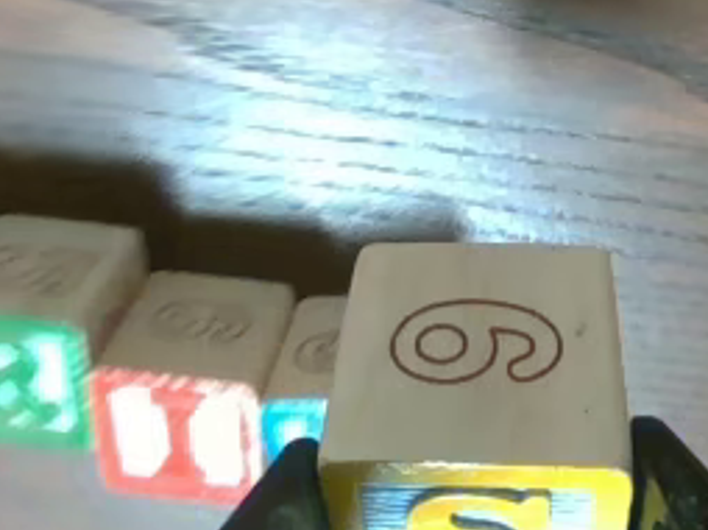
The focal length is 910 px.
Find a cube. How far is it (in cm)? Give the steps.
Pixel: (478, 417)
Opposite edges: (327, 433), (625, 433)
Size in the image = 625 − 327 = 298 px
Actual size ≈ 2.9 cm
Depth = focal length × actual size / size in the image = 910 × 2.9 / 298 = 8.9 cm
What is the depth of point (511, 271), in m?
0.106
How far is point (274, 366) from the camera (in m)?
0.164
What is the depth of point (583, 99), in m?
0.156
